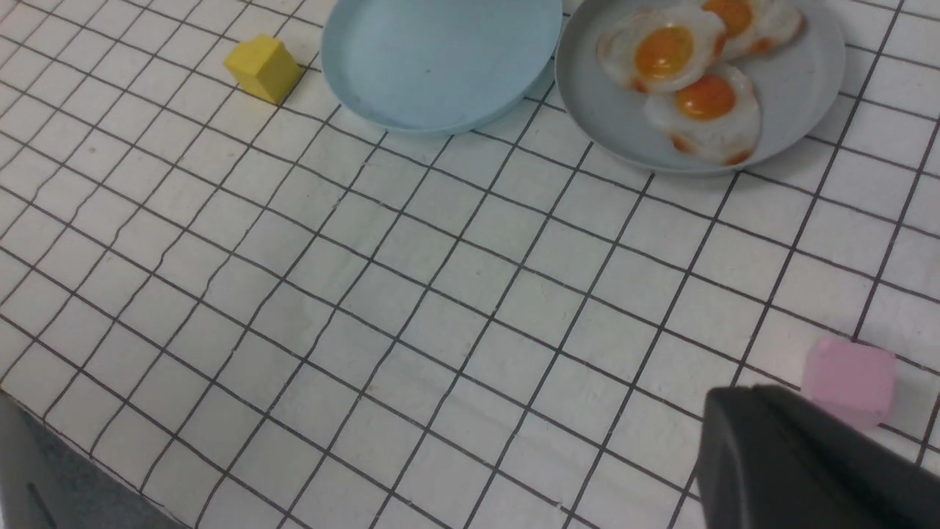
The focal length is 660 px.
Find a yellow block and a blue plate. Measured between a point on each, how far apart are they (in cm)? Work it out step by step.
Yellow block: pixel (262, 67), depth: about 50.2 cm
Blue plate: pixel (432, 61), depth: about 51.6 cm
Gap across the image: about 12.7 cm
Depth gap = 51.6 - 50.2 = 1.4 cm
Distance = sqrt(gap across the image^2 + depth gap^2) = sqrt(12.7^2 + 1.4^2) = 12.8 cm
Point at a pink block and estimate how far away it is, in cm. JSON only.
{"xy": [850, 368], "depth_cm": 33.6}
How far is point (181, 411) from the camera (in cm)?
43.5
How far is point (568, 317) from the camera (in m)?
0.412
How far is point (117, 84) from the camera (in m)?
0.575
